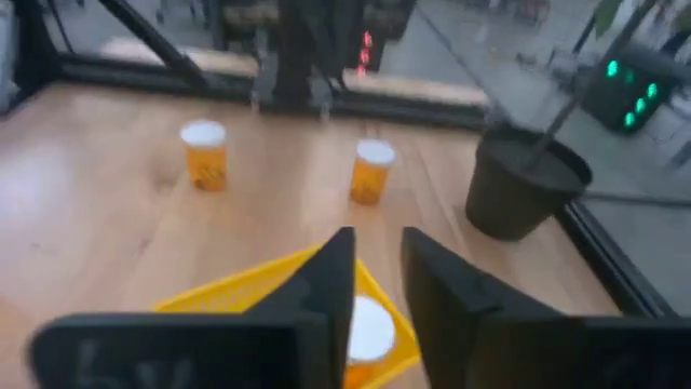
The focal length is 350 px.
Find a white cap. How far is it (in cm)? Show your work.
Position in the image: (373, 329)
Endpoints: (371, 298), (371, 361)
Size in the image = 361 - 298 = 63 px
Actual size ≈ 4.2 cm
Depth = focal length * actual size / size in the image = 350 * 4.2 / 63 = 23.3 cm
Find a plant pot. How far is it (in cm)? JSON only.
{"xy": [516, 195], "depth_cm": 35.9}
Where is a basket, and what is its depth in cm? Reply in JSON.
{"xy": [233, 293], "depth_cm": 25.9}
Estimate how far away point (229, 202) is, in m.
0.393
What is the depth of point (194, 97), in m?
0.548
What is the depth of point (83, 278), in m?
0.298
